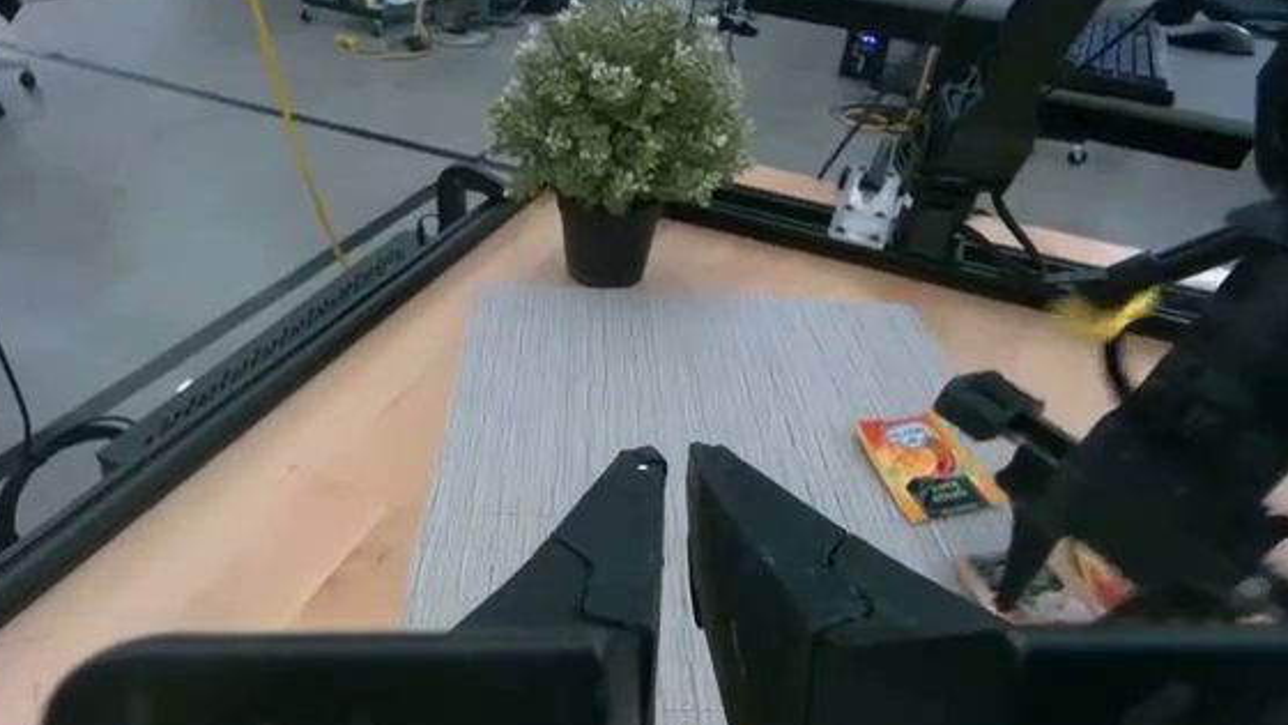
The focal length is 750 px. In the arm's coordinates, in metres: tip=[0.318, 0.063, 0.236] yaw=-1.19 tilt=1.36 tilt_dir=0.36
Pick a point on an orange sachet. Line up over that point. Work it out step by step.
Orange sachet: at (925, 466)
Where the gripper would land: below the picture
Error right in the picture ~ 0.211 m
Error up in the picture ~ 0.264 m
Picture right, in the arm's axes = (cos(yaw), sin(yaw)) = (cos(-1.19), sin(-1.19)) = (0.372, -0.928)
Picture up, in the arm's axes = (-sin(yaw), cos(yaw)) = (0.928, 0.372)
Move = error right * picture right + error up * picture up = 0.211 * (0.372, -0.928) + 0.264 * (0.928, 0.372) = (0.323, -0.098) m
Target = tip + move = (0.318, 0.063) + (0.323, -0.098) = (0.641, -0.035) m
Distance to move = sqrt(0.323**2 + (-0.098)**2) = 0.338 m
Lined up to begin with (within 0.02 m)? 0.338 >= 0.02, so no
